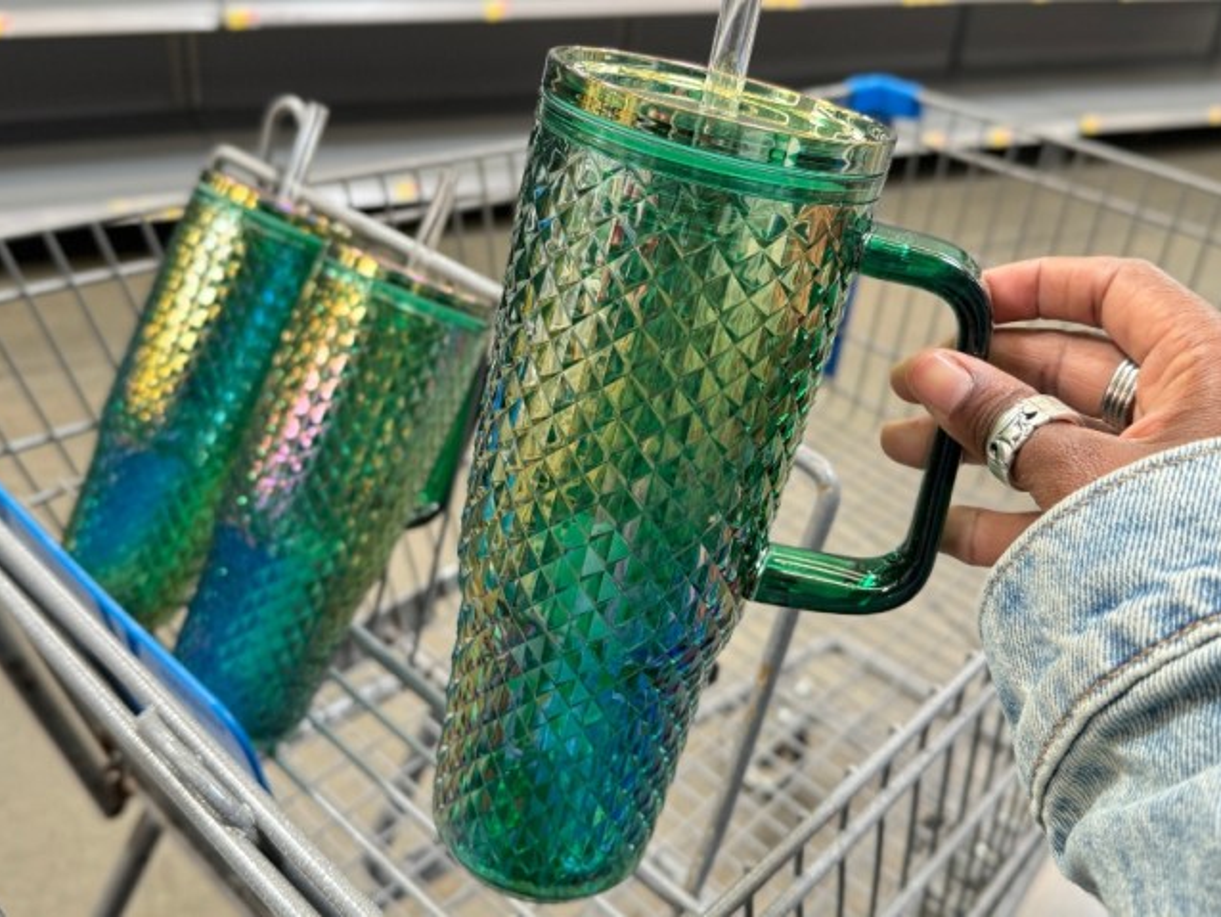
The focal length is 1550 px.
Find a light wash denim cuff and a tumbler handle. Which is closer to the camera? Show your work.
Light wash denim cuff: pixel (1158, 581), depth: about 42.1 cm
Tumbler handle: pixel (942, 460), depth: about 50.0 cm
Compare the depths: 42.1 < 50.0
Closer to the camera: light wash denim cuff
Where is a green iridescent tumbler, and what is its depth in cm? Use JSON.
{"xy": [653, 445], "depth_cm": 43.5}
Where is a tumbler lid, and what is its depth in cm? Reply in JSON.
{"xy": [710, 129], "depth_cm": 39.2}
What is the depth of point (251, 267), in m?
0.710
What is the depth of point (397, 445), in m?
0.662
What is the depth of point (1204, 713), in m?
0.409
